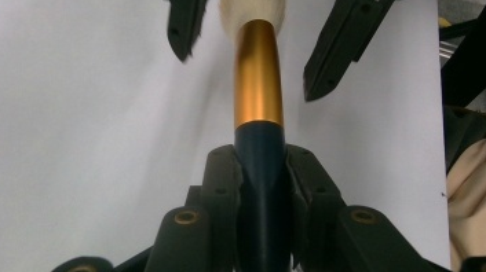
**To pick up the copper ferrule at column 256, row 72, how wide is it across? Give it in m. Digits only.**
0.014

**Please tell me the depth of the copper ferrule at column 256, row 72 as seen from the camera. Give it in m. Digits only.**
0.094

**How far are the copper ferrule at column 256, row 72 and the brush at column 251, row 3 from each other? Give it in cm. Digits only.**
2.9

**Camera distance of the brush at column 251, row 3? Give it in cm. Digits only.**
10.5

